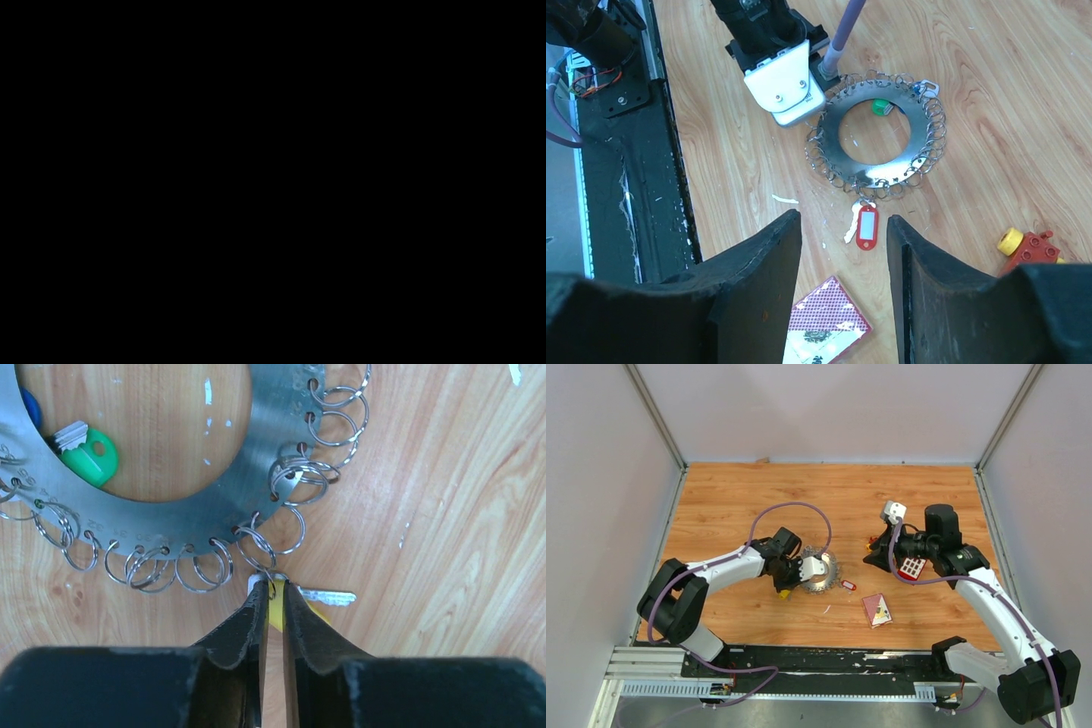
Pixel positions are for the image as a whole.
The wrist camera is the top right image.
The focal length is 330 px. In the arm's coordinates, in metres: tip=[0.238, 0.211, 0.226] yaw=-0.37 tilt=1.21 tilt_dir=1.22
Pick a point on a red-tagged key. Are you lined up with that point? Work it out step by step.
Red-tagged key: pixel (867, 226)
Spot straight below the gripper: (865, 261)
Gap right in the image ≈ 0.002 m
Gap up in the image ≈ 0.038 m
Image right, in the arm's axes = (cos(yaw), sin(yaw)) = (cos(-0.37), sin(-0.37)) = (0.932, -0.362)
Image up, in the arm's axes = (-sin(yaw), cos(yaw)) = (0.362, 0.932)
Move = gap right * image right + gap up * image up = 0.002 * (0.932, -0.362) + 0.038 * (0.362, 0.932) = (0.016, 0.035) m
Target = tip + move = (0.238, 0.211) + (0.016, 0.035) = (0.254, 0.246) m
Distance to move = sqrt(0.016^2 + 0.035^2) = 0.038 m
Lined up (within 0.02 m)? 0.038 >= 0.02, so no
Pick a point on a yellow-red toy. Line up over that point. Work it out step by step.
Yellow-red toy: pixel (1026, 244)
Spot straight below the gripper: (865, 261)
Gap right in the image ≈ 0.157 m
Gap up in the image ≈ 0.012 m
Image right, in the arm's axes = (cos(yaw), sin(yaw)) = (cos(-0.37), sin(-0.37)) = (0.932, -0.362)
Image up, in the arm's axes = (-sin(yaw), cos(yaw)) = (0.362, 0.932)
Move = gap right * image right + gap up * image up = 0.157 * (0.932, -0.362) + 0.012 * (0.362, 0.932) = (0.151, -0.046) m
Target = tip + move = (0.238, 0.211) + (0.151, -0.046) = (0.389, 0.165) m
Distance to move = sqrt(0.151^2 + (-0.046)^2) = 0.158 m
Lined up already (within 0.02 m)? 0.158 >= 0.02, so no
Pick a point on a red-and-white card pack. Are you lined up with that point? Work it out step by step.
Red-and-white card pack: pixel (830, 323)
Spot straight below the gripper: (865, 261)
Gap right in the image ≈ -0.034 m
Gap up in the image ≈ -0.058 m
Image right, in the arm's axes = (cos(yaw), sin(yaw)) = (cos(-0.37), sin(-0.37)) = (0.932, -0.362)
Image up, in the arm's axes = (-sin(yaw), cos(yaw)) = (0.362, 0.932)
Move = gap right * image right + gap up * image up = -0.034 * (0.932, -0.362) + (-0.058) * (0.362, 0.932) = (-0.053, -0.042) m
Target = tip + move = (0.238, 0.211) + (-0.053, -0.042) = (0.185, 0.169) m
Distance to move = sqrt((-0.053)^2 + (-0.042)^2) = 0.068 m
Lined up (within 0.02 m)? 0.068 >= 0.02, so no
